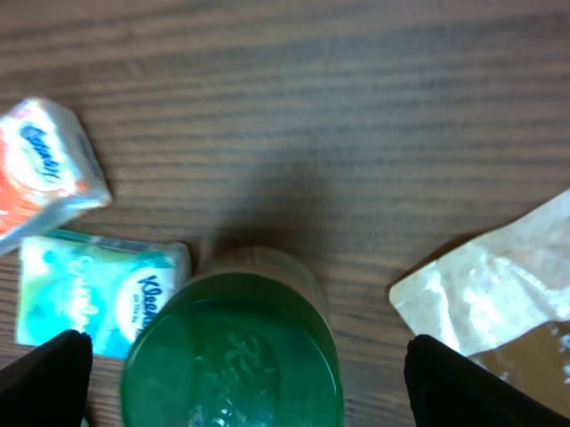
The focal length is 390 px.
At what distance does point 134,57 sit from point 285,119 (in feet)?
0.269

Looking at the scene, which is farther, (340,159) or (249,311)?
(340,159)

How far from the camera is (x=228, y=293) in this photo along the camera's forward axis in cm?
11.2

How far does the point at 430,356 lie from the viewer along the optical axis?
0.085 meters

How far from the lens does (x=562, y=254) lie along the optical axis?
0.177m

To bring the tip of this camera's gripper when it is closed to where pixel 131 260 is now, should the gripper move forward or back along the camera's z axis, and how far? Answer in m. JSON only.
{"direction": "forward", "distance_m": 0.070}

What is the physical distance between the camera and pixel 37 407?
0.070 metres

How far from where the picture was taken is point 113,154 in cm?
19.0

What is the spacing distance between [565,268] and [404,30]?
0.129 meters

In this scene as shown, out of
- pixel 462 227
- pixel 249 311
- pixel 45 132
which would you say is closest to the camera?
pixel 249 311

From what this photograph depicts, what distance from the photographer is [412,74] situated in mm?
185

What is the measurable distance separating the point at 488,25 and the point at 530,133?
0.053 meters

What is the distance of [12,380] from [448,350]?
85 millimetres

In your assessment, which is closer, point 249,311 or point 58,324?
point 249,311

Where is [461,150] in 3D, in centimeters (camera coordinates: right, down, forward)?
(8.2, -3.0, 18.6)

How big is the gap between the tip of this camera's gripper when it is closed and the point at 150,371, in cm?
3.7

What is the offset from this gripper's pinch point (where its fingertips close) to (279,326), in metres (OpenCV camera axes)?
(0.006, -0.003, 0.014)

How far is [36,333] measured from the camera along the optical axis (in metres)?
0.167

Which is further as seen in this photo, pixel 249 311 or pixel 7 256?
pixel 7 256

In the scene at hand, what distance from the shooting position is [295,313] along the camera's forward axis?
0.369ft

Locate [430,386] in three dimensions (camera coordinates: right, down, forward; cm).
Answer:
(3.1, 3.7, 8.5)

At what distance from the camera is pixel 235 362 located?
4.27 inches

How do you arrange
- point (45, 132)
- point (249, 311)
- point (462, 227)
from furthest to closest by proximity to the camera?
1. point (462, 227)
2. point (45, 132)
3. point (249, 311)

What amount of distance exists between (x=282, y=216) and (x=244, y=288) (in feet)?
0.256

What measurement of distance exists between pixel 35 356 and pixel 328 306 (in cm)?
13.9

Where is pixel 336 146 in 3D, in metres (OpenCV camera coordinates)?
(0.024, -0.032, 0.188)

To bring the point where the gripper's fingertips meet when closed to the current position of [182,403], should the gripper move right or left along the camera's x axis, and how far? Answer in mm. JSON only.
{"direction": "left", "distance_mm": 23}
